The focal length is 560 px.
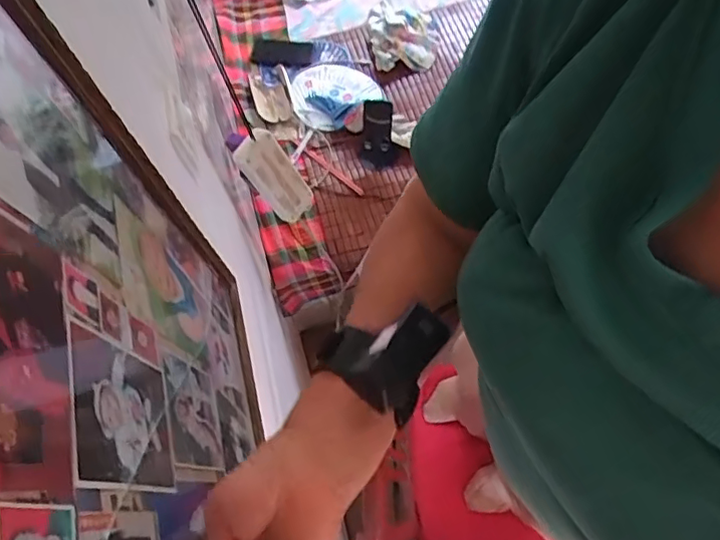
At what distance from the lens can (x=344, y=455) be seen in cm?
35.2

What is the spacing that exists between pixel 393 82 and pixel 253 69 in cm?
32.6

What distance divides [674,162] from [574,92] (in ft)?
0.164

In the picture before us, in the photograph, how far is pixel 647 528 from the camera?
221mm

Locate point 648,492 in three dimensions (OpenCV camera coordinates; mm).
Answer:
(115, 89, 224)

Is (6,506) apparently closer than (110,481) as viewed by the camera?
Yes

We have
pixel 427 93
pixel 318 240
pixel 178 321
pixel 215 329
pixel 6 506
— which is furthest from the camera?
pixel 427 93

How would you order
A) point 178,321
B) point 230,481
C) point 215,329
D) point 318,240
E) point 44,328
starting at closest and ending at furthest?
1. point 44,328
2. point 230,481
3. point 178,321
4. point 215,329
5. point 318,240

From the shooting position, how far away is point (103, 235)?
36.5 centimetres

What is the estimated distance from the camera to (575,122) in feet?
0.747

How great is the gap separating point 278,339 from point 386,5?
0.874 meters

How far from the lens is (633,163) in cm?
21.1

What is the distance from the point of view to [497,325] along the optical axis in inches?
10.89

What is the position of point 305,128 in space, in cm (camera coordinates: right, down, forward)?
(-12.5, -32.5, 129.7)

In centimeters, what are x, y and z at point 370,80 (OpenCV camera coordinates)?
(2.4, -45.3, 134.6)

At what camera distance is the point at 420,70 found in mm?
1333

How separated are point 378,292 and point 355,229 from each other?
82.5 cm

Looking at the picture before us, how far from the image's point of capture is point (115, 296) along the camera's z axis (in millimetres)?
355

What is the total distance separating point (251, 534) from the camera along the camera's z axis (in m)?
0.336

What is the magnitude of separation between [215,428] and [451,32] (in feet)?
3.761

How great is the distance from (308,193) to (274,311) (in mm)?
309

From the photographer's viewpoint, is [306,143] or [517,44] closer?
[517,44]
